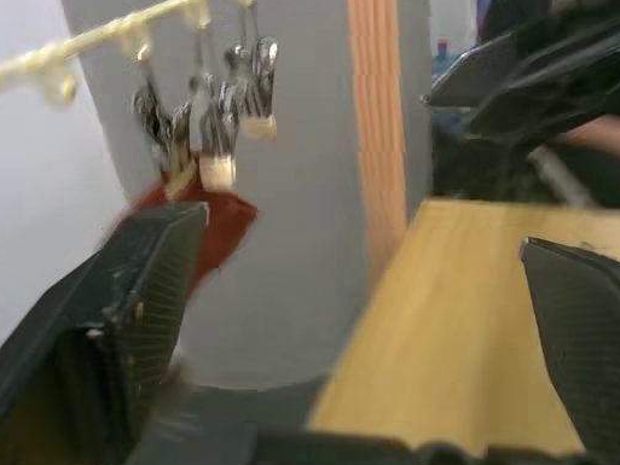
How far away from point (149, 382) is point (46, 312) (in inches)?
0.75

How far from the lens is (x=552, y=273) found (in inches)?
3.74

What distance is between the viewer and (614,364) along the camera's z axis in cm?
7.4

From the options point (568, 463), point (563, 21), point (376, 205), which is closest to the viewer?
point (568, 463)

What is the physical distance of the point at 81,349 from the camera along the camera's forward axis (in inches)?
2.55

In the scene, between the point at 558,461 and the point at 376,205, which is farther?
the point at 376,205

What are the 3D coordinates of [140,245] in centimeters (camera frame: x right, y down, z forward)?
(-2.7, 0.2, 7.6)

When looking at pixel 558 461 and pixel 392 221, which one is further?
pixel 392 221

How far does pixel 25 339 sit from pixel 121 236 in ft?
0.07

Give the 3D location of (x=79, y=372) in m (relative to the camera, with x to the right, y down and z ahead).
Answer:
(-0.031, 0.019, 0.066)

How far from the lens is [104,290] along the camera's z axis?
6.8 cm

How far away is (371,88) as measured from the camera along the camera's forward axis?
20.05 inches

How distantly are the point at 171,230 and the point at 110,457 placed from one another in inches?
1.41

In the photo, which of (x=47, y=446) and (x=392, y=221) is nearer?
(x=47, y=446)

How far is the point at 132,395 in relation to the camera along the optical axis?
0.07 meters

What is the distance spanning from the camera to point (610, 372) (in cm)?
7.5

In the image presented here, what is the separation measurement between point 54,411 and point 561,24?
0.16 meters

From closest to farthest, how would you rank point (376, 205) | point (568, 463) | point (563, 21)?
point (568, 463) → point (563, 21) → point (376, 205)

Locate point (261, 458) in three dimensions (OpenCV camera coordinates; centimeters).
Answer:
(-0.5, 2.4, 5.3)

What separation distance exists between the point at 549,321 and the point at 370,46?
44.0 cm

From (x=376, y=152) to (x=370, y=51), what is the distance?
11.5 cm

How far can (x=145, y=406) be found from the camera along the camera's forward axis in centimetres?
7.7

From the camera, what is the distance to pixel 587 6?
138 millimetres
